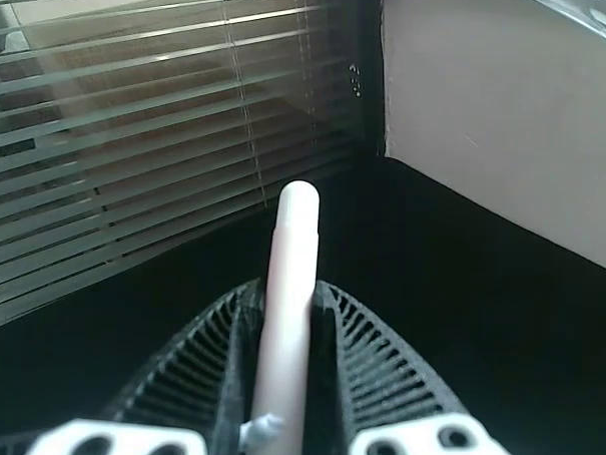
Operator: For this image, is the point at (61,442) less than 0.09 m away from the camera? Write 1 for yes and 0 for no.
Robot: 1
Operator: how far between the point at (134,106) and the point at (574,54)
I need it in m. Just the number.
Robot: 0.429
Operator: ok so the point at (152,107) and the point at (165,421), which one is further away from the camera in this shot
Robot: point at (152,107)
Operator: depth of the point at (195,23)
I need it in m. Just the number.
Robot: 0.497
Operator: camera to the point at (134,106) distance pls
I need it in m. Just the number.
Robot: 0.495
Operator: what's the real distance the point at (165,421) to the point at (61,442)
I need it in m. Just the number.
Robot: 0.017
